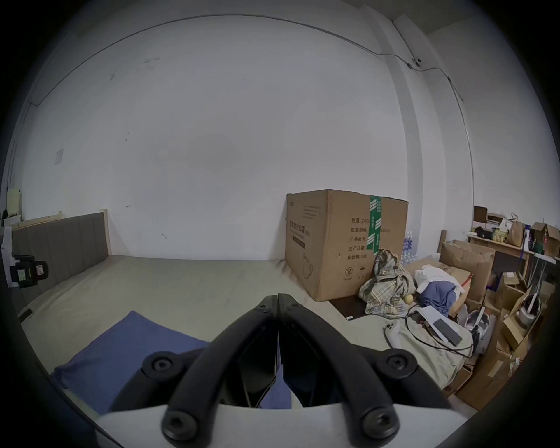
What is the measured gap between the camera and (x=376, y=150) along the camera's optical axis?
135.3cm

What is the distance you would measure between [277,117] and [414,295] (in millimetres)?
1464

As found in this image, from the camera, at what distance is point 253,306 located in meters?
0.638

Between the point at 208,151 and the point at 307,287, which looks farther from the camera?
the point at 208,151

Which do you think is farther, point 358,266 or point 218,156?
point 218,156

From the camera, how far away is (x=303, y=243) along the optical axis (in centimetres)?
90.0

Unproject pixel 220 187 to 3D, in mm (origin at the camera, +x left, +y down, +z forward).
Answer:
(423, -259, 1100)

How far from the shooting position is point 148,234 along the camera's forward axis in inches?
39.87

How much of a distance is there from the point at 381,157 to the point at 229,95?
4.925ft

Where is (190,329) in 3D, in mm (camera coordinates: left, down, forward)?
(309, 359, 438)

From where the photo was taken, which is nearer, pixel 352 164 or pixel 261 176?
pixel 261 176

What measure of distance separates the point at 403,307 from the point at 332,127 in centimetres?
137.4

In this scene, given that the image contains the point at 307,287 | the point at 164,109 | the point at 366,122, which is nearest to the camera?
the point at 307,287

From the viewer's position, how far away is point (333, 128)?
4.009ft

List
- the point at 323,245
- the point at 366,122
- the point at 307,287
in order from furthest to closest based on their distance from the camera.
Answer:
the point at 366,122, the point at 307,287, the point at 323,245

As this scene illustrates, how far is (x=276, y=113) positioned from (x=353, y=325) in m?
1.416

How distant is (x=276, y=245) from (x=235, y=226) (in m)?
0.340

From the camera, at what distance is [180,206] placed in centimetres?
104.9

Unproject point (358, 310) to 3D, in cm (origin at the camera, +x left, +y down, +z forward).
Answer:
(-34.0, 37.2, 60.6)

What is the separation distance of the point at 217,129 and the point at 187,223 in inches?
28.22

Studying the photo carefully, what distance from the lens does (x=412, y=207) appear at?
1.511m

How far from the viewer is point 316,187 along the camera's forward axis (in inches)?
49.72

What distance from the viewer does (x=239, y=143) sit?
1083mm
